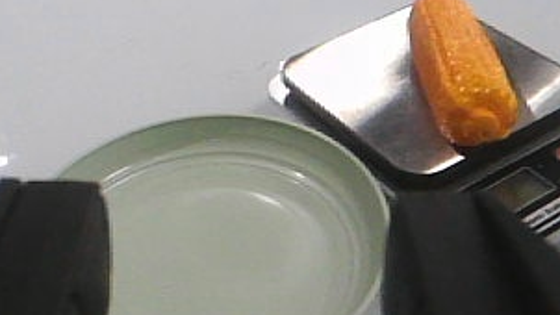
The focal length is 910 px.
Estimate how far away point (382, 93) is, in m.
0.536
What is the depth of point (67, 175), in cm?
52.0
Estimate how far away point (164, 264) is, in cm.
47.8
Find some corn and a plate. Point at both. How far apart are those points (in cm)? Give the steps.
Corn: pixel (462, 78), depth ≈ 47.9 cm
Plate: pixel (247, 223), depth ≈ 49.8 cm
Offset in the image plane ≈ 13.9 cm
Depth offset = 49.8 - 47.9 = 1.9 cm
Total distance = √(offset in the image plane² + depth offset²) = √(13.9² + 1.9²) = 14.0 cm
